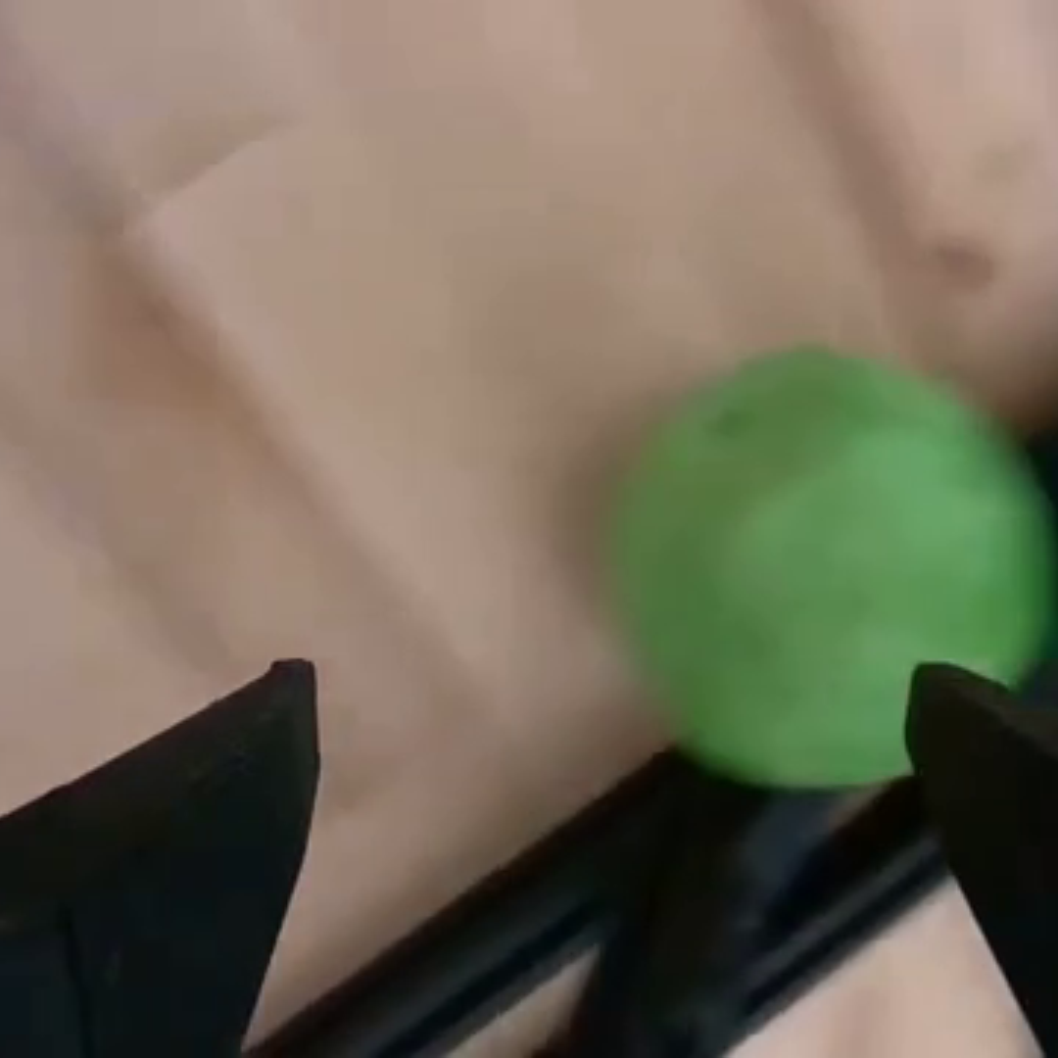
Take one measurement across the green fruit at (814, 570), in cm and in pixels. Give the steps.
True size ≈ 7.9 cm
Edges: (656, 700), (993, 424)
Size in pixels = √((993 − 656)² + (700 − 424)²) = 436 px
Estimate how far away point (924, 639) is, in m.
0.157
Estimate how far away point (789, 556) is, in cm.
15.4
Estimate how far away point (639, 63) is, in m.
0.190
